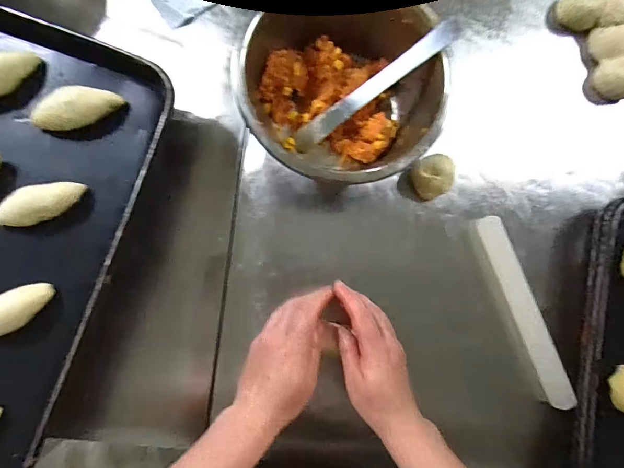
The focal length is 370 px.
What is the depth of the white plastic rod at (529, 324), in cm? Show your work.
Opposite edges: (479, 218), (562, 409)
Real size ≈ 23.5 cm
Size in the image = √((562 - 479)² + (409 - 218)²) = 208 px
Distance from the camera = focal length × real size / size in the image = 370 × 23.5 / 208 = 41.8 cm
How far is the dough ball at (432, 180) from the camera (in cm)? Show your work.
Opposite edges: (432, 154), (432, 200)
Real size ≈ 5.2 cm
Size in the image = 200 - 154 = 46 px
Distance from the camera = focal length × real size / size in the image = 370 × 5.2 / 46 = 41.8 cm
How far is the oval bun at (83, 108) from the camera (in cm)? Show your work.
Opposite edges: (29, 117), (124, 100)
Real size ≈ 9.8 cm
Size in the image = √((124 - 29)² + (117 - 100)²) = 97 px
Distance from the camera = focal length × real size / size in the image = 370 × 9.8 / 97 = 37.4 cm
